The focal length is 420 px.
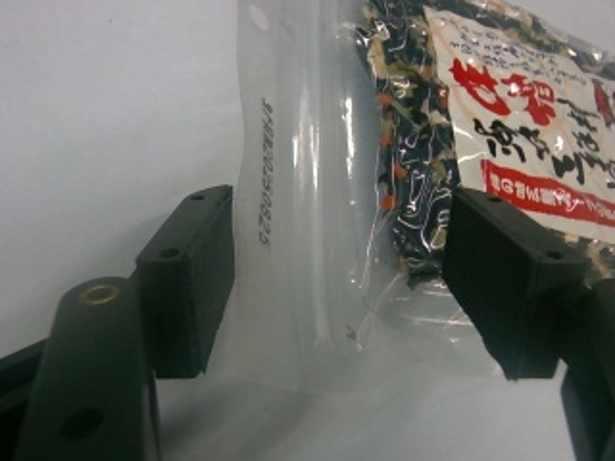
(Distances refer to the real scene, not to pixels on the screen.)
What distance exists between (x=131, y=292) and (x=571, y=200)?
0.14 metres

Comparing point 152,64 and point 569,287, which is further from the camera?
point 152,64

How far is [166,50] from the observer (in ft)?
0.43

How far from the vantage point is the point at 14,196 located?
0.10m

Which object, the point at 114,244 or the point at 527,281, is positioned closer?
the point at 527,281

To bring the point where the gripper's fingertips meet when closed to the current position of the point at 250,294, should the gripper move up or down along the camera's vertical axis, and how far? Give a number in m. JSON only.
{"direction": "down", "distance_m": 0.021}

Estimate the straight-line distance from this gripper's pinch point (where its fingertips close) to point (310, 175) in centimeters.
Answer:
2.3

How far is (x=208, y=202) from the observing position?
9.0 cm

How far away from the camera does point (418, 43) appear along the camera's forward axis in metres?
0.15

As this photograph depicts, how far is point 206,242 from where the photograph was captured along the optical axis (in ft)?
0.26

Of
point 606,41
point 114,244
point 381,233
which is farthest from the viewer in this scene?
point 606,41

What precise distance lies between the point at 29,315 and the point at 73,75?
0.221 ft

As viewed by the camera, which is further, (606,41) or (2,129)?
(606,41)

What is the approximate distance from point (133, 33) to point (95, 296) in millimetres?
96

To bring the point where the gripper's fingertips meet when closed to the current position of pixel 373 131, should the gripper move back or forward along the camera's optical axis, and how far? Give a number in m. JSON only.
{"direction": "forward", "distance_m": 0.031}

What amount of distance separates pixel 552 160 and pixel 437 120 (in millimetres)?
47

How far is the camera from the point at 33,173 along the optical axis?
99 millimetres

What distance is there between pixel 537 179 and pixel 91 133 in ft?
0.45

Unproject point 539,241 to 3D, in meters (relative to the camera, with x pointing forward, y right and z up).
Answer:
(0.074, 0.042, -0.002)

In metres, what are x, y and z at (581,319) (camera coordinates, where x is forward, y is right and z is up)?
(0.064, 0.043, -0.014)

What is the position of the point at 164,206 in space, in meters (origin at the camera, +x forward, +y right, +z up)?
(0.106, -0.036, 0.006)

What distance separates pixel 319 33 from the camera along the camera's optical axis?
16.2 cm

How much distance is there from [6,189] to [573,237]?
0.16m

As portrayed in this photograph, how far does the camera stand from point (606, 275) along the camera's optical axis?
0.13 meters

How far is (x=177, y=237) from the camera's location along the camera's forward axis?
2.97 inches

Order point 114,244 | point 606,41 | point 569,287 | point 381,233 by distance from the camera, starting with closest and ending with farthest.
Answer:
point 569,287
point 114,244
point 381,233
point 606,41

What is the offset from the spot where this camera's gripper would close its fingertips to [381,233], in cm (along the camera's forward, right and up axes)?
(1.0, 1.5, -0.5)
